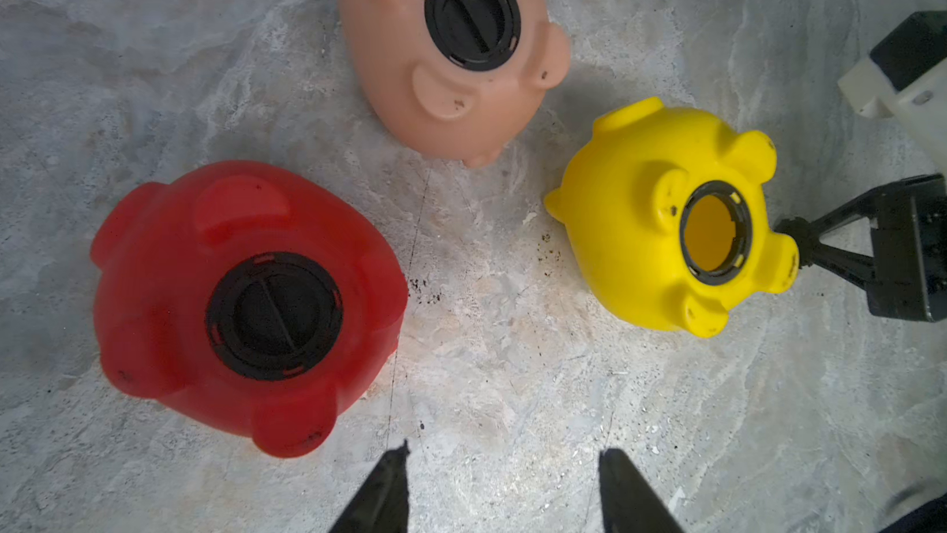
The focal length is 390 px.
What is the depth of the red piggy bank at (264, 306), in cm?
14.5
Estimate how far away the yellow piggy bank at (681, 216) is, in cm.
18.4
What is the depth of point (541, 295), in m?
0.26
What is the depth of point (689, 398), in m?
0.27
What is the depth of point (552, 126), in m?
0.27
